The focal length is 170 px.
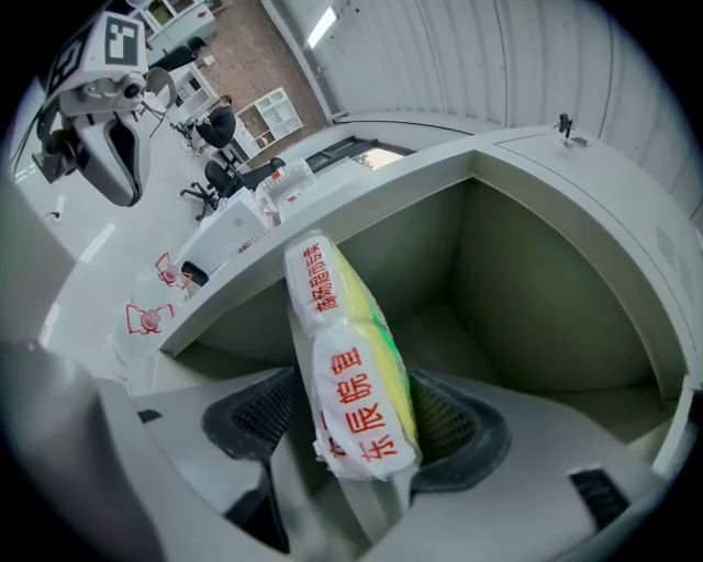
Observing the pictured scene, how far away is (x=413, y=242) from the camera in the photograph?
7.76 inches

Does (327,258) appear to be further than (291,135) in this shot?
No

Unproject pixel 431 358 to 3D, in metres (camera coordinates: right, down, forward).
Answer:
(0.198, 0.185, 0.372)

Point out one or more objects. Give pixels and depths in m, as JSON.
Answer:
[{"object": "packet", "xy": [353, 352], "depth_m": 0.065}]

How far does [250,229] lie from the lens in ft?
3.435

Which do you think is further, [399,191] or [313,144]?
[313,144]

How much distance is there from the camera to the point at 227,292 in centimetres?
12.1

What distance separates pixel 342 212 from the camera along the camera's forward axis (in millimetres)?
112

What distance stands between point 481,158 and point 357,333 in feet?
0.573

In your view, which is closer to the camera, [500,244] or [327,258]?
[327,258]

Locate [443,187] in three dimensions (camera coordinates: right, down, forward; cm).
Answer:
(7.6, -8.2, 11.7)

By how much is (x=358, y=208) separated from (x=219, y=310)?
14.9cm

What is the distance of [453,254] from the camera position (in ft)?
0.851

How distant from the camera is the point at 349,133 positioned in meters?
2.512

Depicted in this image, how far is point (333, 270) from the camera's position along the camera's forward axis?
96mm

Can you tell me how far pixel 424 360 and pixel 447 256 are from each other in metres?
0.267

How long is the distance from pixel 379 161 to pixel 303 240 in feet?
7.283

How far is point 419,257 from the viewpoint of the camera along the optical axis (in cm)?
22.7
